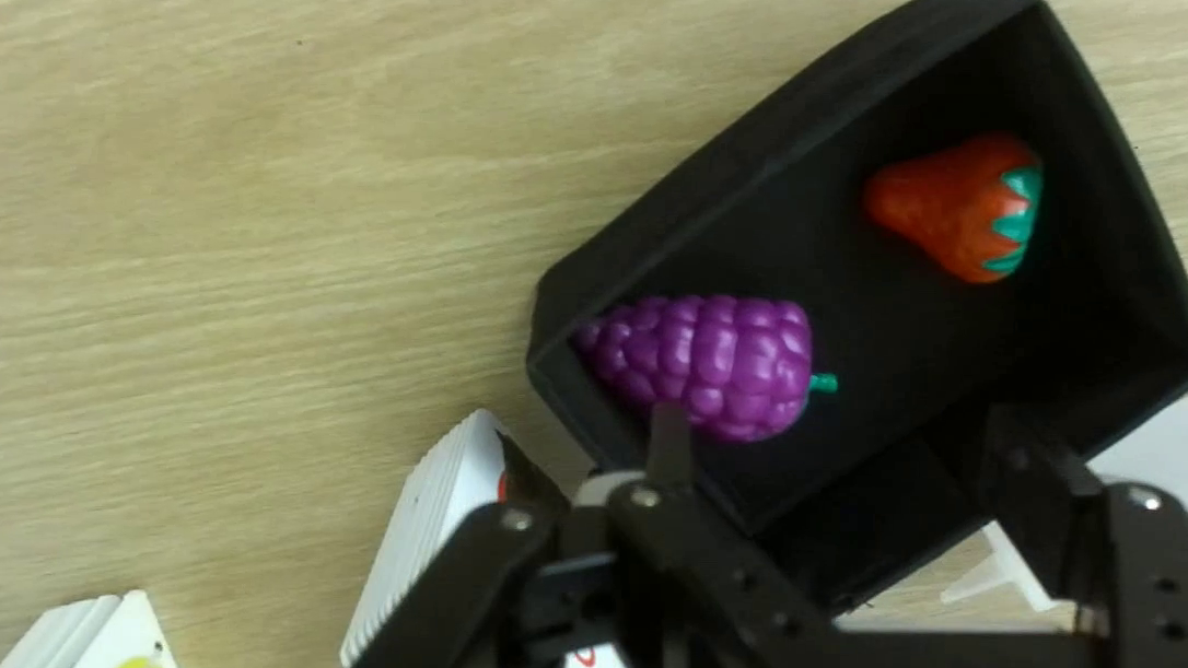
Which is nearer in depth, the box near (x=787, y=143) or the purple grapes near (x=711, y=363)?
The box.
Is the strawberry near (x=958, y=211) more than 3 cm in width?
Yes.
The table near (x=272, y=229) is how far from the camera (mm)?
258 mm.
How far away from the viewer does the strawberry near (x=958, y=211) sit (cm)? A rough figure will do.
24 cm.
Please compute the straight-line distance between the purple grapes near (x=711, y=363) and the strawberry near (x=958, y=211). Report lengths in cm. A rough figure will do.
9 cm.
